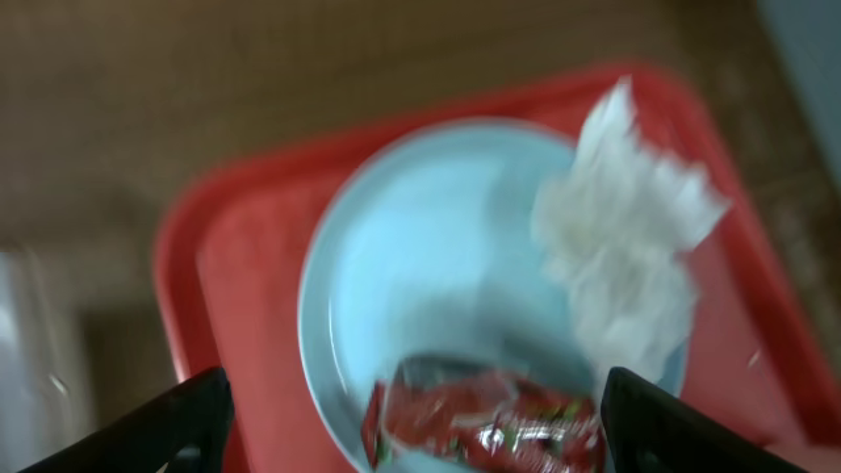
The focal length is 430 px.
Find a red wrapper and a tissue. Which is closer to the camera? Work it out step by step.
Red wrapper: pixel (486, 421), depth ≈ 15.6 cm
Tissue: pixel (628, 210), depth ≈ 18.3 cm
Depths: 15.6 < 18.3
Closer to the camera: red wrapper
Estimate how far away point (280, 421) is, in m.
0.189
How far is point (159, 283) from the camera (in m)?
0.185
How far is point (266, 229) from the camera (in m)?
0.203
